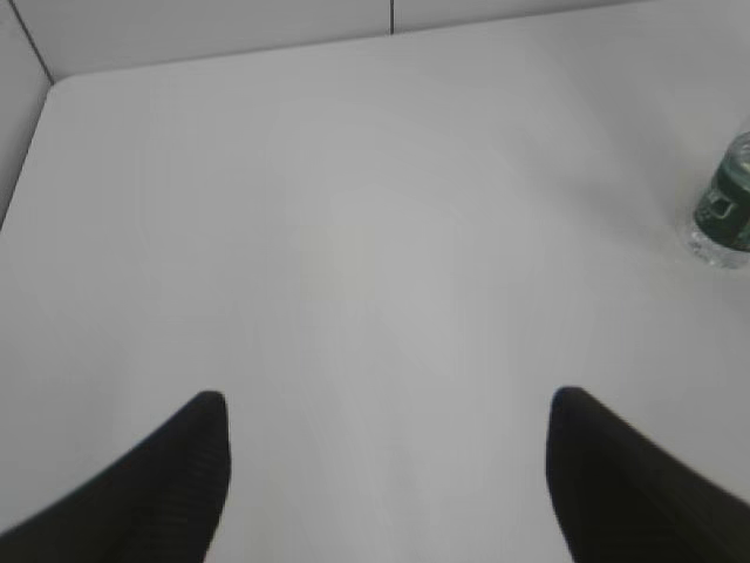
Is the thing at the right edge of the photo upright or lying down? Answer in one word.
Upright
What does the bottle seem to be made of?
Clear plastic
What's the remaining forward stroke to the cestbon bottle @ (723, 211)?
291 millimeters.
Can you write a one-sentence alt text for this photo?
A clear bottle with a green label stands at the right edge of an otherwise empty white surface, with two dark gripper fingers in the foreground.
In which lateral direction, left or right, does the cestbon bottle @ (723, 211) sit relative to the gripper?
Right.
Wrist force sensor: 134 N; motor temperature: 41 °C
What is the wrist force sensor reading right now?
134 N
